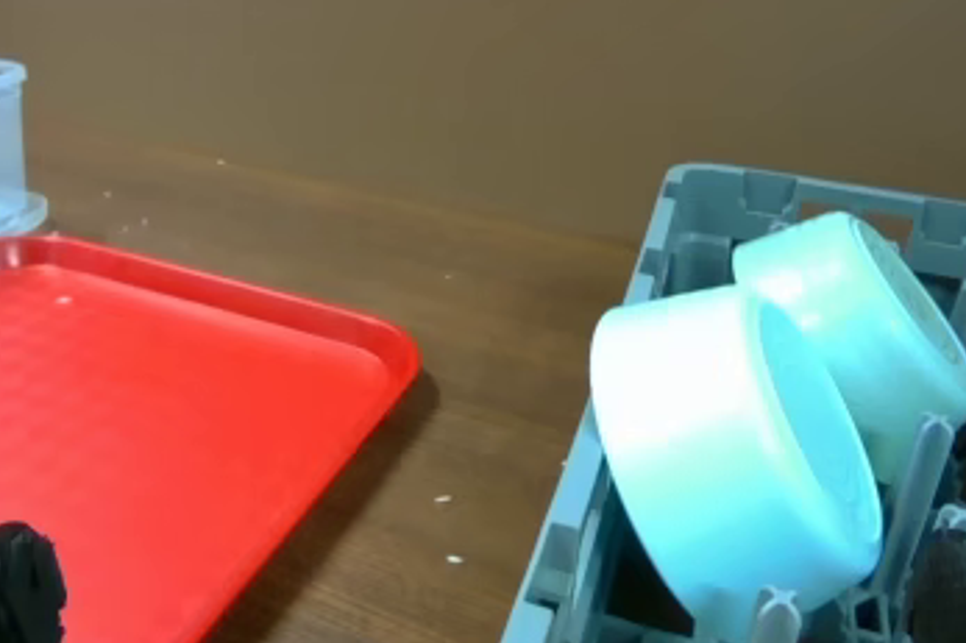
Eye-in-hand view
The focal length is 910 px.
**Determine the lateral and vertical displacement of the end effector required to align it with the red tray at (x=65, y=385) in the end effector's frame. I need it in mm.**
206 mm to the left, 177 mm down

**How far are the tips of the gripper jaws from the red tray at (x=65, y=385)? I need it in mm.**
403 mm

